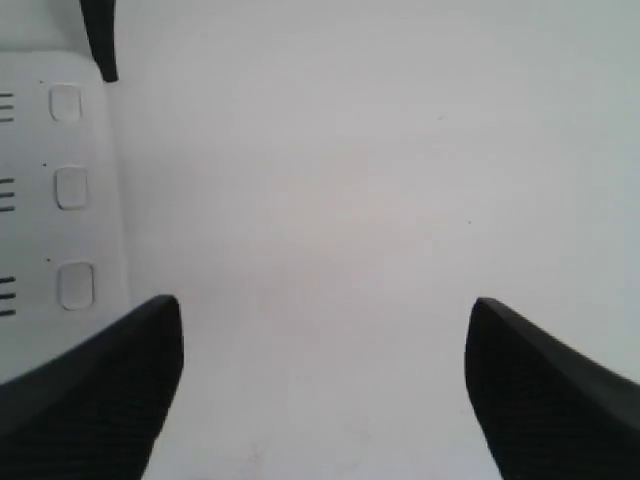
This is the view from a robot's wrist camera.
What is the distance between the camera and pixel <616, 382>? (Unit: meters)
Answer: around 0.080 meters
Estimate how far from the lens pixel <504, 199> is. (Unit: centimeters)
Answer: around 29.1 centimeters
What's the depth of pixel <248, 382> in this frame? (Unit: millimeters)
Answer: around 223 millimeters
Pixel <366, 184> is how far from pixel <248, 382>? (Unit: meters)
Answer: around 0.121 meters
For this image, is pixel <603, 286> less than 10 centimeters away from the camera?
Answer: no
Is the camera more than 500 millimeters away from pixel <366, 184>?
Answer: no
